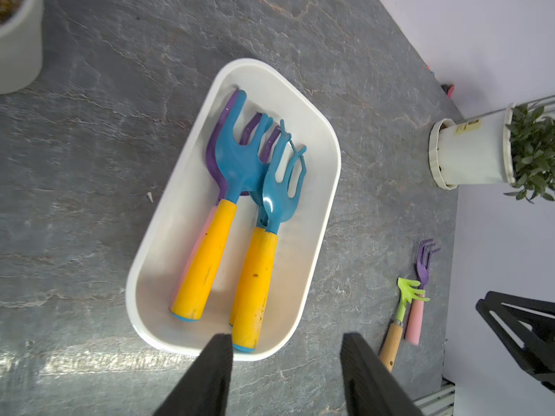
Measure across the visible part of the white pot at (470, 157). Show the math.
Real span ≈ 12.9 cm
Edge pixels: (470, 121), (476, 183)
Span in pixels = √((476 − 470)² + (183 − 121)²) = 62 px
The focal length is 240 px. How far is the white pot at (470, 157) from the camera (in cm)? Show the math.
Depth = focal length × real span ÷ span in pixels = 240 × 12.9 ÷ 62 = 49.9 cm
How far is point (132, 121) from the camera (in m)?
0.219
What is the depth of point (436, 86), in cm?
59.6
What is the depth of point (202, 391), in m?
0.071
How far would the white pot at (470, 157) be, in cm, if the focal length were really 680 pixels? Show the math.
Depth = focal length × real span ÷ span in pixels = 680 × 12.9 ÷ 62 = 141.5 cm
